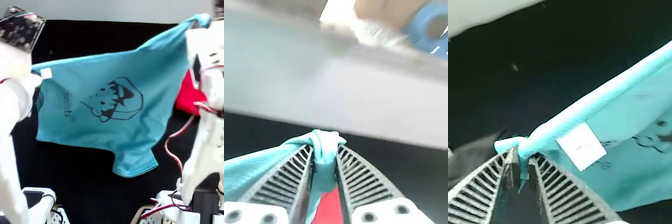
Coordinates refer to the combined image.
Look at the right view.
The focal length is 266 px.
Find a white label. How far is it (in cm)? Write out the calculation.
Position in the image: (580, 146)
Opposite edges: (571, 131), (593, 163)
Span in the image = √((593 − 571)² + (163 − 131)²) = 39 px
Real span ≈ 1.9 cm
Depth = focal length × real span ÷ span in the image = 266 × 1.9 ÷ 39 = 13.0 cm
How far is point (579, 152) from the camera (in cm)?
12.9
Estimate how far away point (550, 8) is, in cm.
48.3
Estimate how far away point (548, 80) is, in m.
0.47
